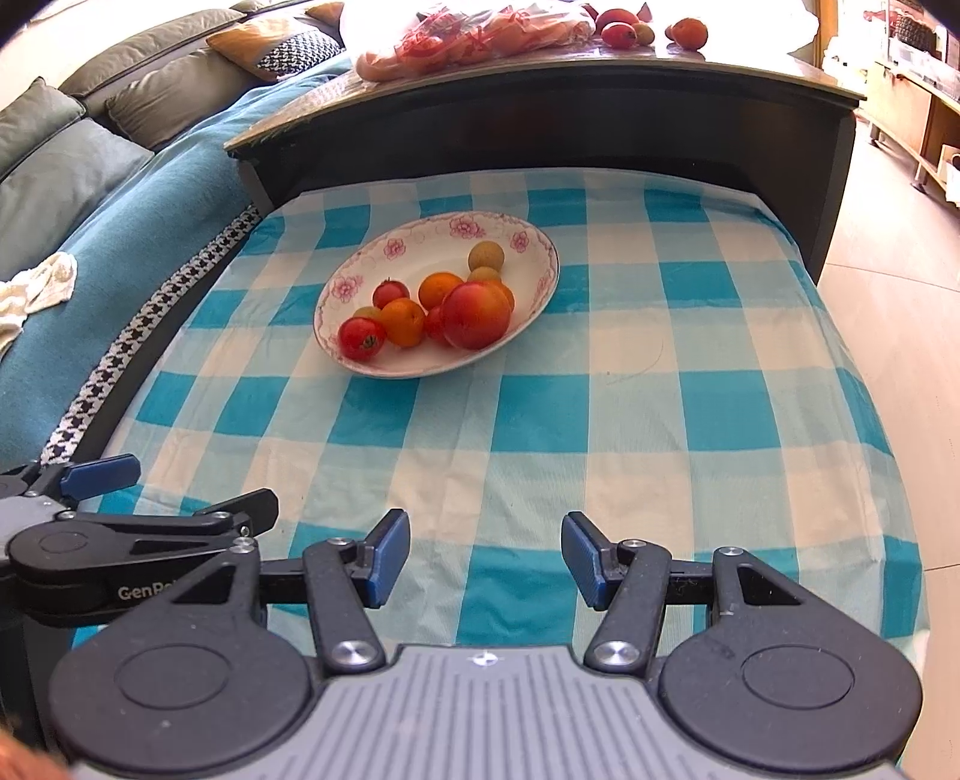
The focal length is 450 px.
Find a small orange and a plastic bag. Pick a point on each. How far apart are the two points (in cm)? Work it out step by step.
Small orange: pixel (401, 318), depth: about 28.5 cm
Plastic bag: pixel (431, 39), depth: about 28.0 cm
Difference in the image plane: about 26.1 cm
Depth difference = 28.5 - 28.0 = 0.5 cm
Distance = sqrt(difference in the image plane^2 + depth difference^2) = sqrt(26.1^2 + 0.5^2) = 26.1 cm
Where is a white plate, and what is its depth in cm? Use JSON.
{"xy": [414, 250], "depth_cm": 36.1}
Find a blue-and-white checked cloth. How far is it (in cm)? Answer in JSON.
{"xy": [684, 396], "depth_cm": 24.3}
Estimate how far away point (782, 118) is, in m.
0.26
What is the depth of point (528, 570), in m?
0.21
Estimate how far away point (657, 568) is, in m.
0.08
